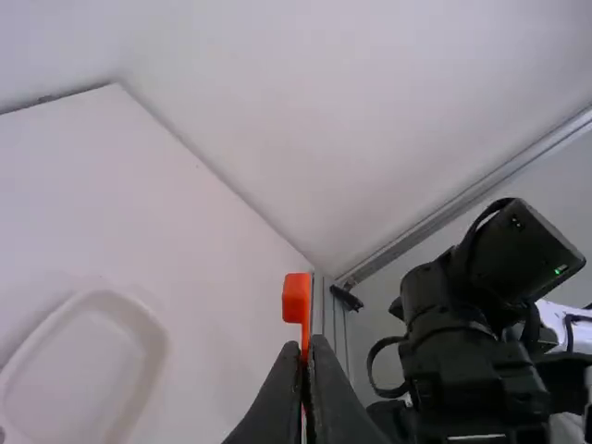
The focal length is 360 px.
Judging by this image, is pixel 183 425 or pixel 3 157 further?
pixel 3 157

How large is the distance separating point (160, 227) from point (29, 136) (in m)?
0.241

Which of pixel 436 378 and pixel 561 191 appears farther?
pixel 561 191

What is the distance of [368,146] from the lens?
0.896m

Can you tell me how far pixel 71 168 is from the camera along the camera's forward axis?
22.92 inches

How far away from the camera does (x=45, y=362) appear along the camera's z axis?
0.387m

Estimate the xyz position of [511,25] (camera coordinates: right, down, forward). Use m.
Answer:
(0.439, -0.424, 0.757)

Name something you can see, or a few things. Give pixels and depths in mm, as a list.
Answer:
- white oval dish [84,355]: 421 mm

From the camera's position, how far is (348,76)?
823 mm

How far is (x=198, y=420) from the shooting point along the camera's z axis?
1.583ft

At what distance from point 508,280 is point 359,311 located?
0.804 metres

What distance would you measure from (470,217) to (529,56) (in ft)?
1.253

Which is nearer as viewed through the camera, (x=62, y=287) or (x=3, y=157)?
(x=62, y=287)

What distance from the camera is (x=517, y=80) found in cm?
80.7

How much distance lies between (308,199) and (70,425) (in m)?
0.711

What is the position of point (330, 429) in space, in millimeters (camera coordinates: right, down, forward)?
(4, 31, 54)

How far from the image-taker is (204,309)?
62.1 centimetres

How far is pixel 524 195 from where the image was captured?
874mm
